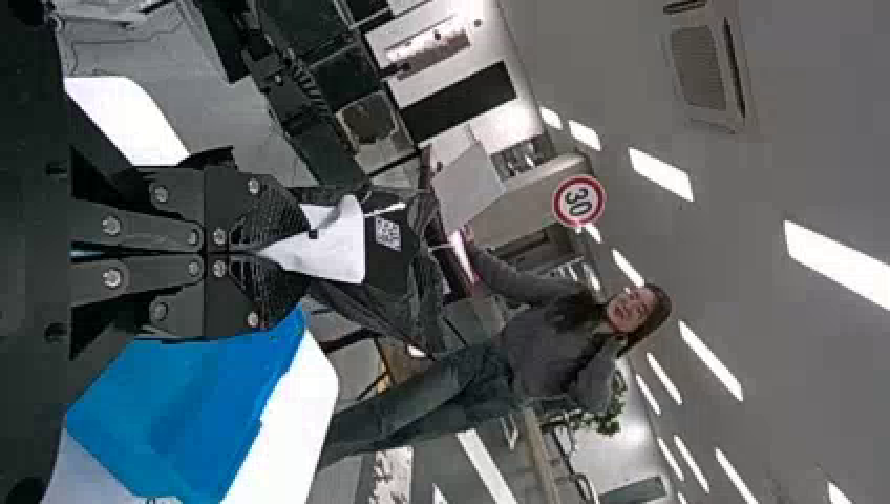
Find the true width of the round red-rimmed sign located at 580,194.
Probably around 17.2 in.

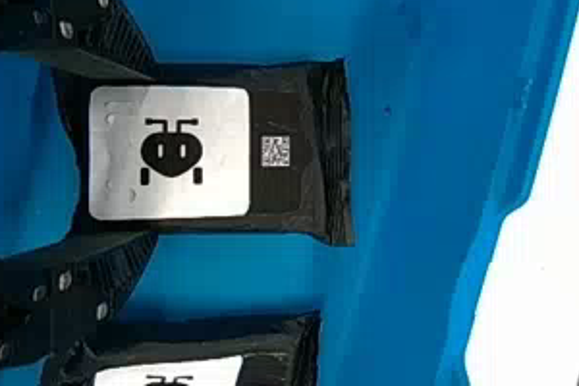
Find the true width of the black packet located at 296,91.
Probably around 3.0 in.

